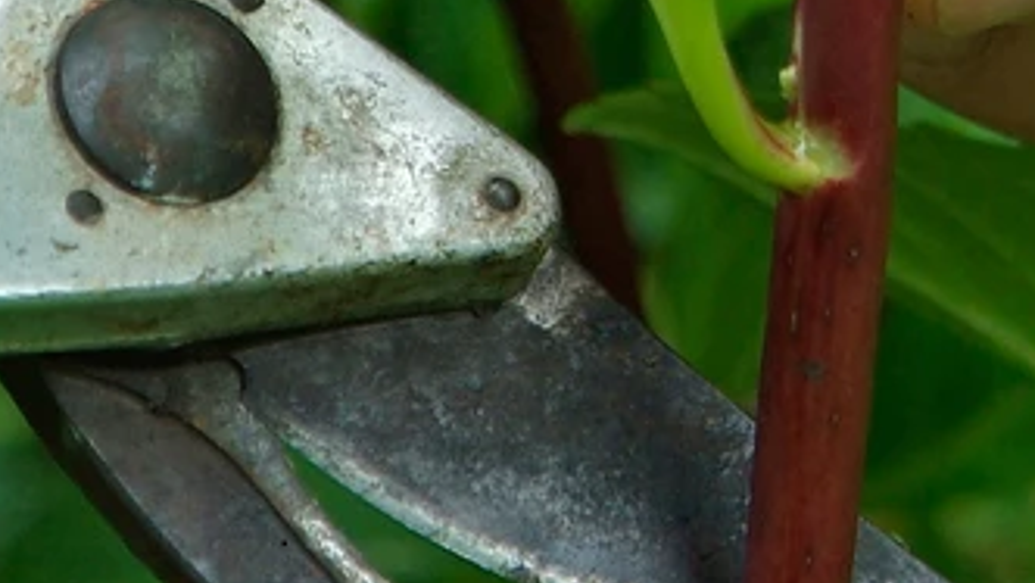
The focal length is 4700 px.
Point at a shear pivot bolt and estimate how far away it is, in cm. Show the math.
Pixel: (166, 98)
Opposite edges: (67, 32), (266, 166)
Span in the image = √((266 - 67)² + (166 - 32)²) = 240 px
Real span ≈ 2.0 cm
Depth = focal length × real span / span in the image = 4700 × 2.0 / 240 = 39.2 cm
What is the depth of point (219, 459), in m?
0.389
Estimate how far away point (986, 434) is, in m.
0.528
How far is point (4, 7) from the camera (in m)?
0.390
